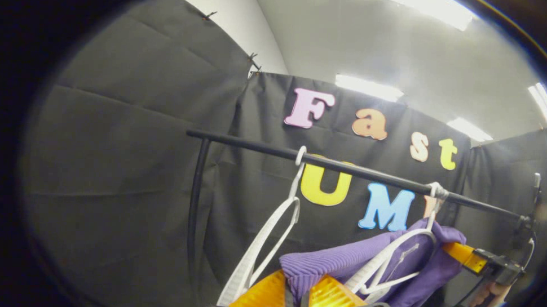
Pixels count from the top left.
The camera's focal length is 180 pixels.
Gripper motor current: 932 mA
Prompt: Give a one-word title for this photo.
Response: Hangers

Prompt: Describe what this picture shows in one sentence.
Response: White hangers and a purple ribbed garment are at a dark clothes rail, with orange gripper fingers below and colorful letters on a black curtain behind.

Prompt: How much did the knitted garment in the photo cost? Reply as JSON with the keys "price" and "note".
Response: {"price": null, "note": "The photo does not show what the garment cost, so I can't tell."}

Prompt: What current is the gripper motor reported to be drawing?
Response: The gripper motor current is 932 mA.

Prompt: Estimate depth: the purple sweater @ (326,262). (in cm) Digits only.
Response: 10.3

